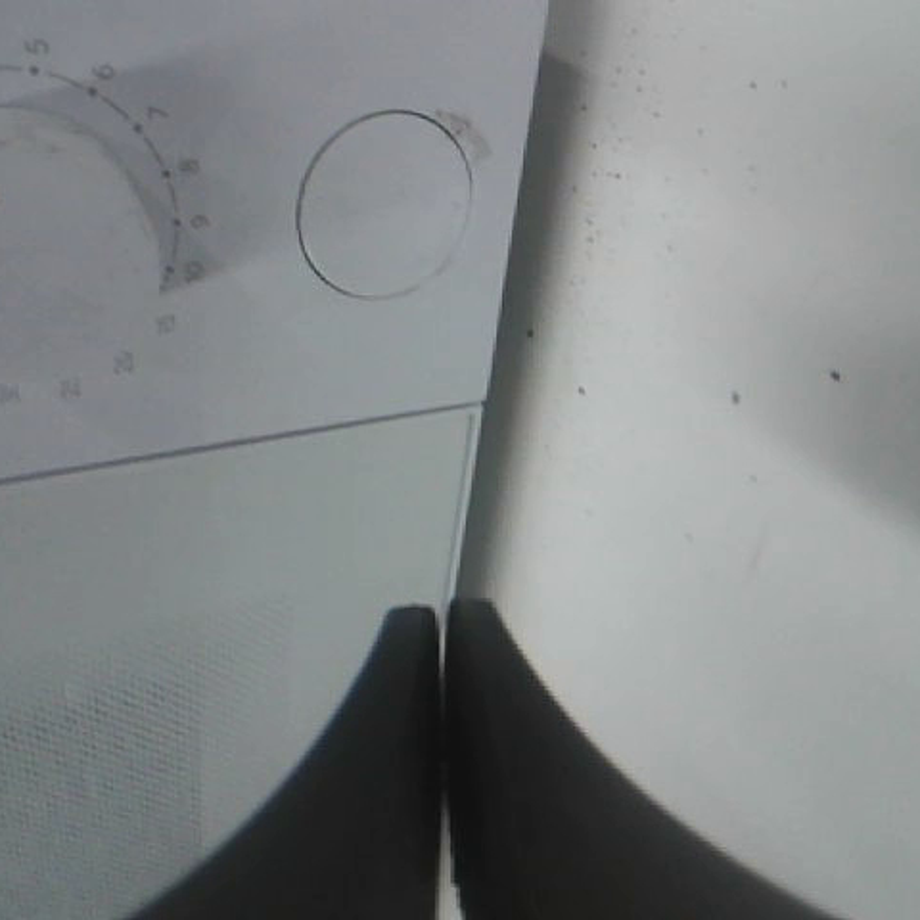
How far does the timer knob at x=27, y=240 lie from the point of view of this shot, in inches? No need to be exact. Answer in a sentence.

In this image, the depth of the timer knob at x=27, y=240 is roughly 5 in.

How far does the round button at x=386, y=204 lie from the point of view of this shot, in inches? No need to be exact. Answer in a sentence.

In this image, the depth of the round button at x=386, y=204 is roughly 7 in.

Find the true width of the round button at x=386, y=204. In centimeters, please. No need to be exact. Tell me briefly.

The round button at x=386, y=204 is approximately 3 cm in width.

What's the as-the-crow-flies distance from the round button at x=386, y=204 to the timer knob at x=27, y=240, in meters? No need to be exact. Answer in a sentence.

The real-world distance between the round button at x=386, y=204 and the timer knob at x=27, y=240 is approximately 0.06 m.

